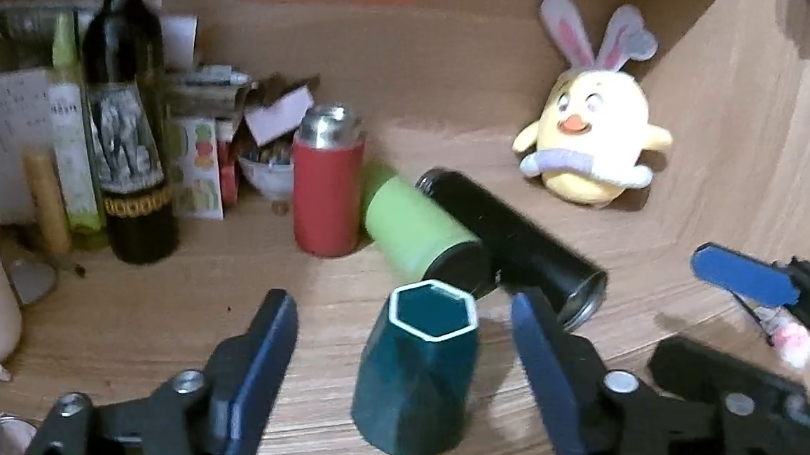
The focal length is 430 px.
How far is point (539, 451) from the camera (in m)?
0.220
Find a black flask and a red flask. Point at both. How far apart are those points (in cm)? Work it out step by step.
Black flask: pixel (517, 239), depth ≈ 34.1 cm
Red flask: pixel (329, 191), depth ≈ 35.3 cm
Difference across the image ≈ 15.9 cm
Depth difference = 35.3 - 34.1 = 1.2 cm
Total distance = √(difference across the image² + depth difference²) = √(15.9² + 1.2²) = 15.9 cm
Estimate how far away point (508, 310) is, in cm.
34.7
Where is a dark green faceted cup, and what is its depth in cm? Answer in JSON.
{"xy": [415, 387], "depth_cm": 19.4}
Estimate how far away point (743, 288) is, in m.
0.154
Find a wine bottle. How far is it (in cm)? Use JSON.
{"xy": [129, 128], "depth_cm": 27.6}
